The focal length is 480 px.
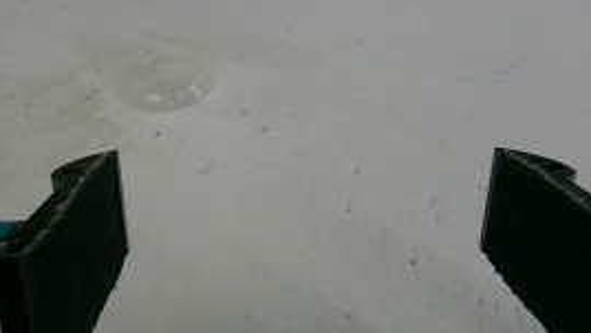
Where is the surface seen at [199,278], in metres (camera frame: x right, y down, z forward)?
(-0.029, 0.034, 0.145)

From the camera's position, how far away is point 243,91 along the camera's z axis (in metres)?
0.22

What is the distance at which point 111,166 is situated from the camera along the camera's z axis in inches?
3.70

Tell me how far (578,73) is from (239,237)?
0.18m

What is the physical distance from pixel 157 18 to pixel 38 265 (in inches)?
5.49

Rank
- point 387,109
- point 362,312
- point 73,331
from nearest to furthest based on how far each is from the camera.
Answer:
1. point 73,331
2. point 362,312
3. point 387,109

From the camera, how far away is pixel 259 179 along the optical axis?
6.92 inches

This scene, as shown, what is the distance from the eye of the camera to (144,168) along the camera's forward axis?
0.18 m

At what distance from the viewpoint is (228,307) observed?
0.14m

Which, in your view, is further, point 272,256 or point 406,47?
point 406,47

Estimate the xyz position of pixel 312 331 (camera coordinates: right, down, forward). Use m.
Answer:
(0.004, 0.045, 0.133)

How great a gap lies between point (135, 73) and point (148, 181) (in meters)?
0.05

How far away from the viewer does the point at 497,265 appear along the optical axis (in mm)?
101

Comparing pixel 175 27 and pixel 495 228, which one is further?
pixel 175 27

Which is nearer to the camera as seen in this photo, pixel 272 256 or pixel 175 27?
pixel 272 256

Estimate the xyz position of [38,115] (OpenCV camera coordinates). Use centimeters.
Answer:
(-11.4, -2.2, 20.2)

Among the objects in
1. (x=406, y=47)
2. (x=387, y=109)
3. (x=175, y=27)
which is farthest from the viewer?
(x=406, y=47)

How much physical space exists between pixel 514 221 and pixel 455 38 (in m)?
0.18

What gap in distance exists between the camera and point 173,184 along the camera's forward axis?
0.17m

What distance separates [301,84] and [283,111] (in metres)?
0.02

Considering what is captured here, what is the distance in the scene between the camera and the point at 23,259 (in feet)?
0.20

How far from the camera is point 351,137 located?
0.637 feet

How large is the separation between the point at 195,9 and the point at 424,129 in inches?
4.11
